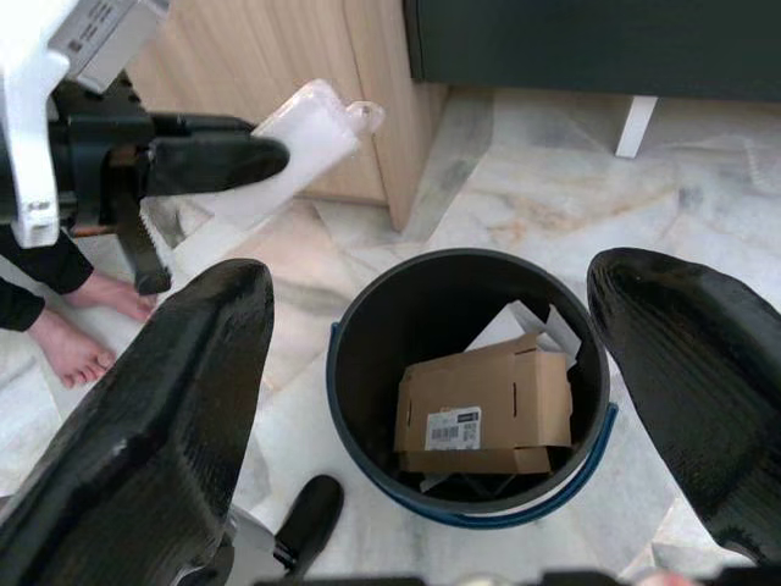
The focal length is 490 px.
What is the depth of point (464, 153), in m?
1.047
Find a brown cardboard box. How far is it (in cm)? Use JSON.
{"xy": [483, 409], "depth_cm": 59.8}
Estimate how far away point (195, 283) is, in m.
0.081
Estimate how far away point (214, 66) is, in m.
0.708
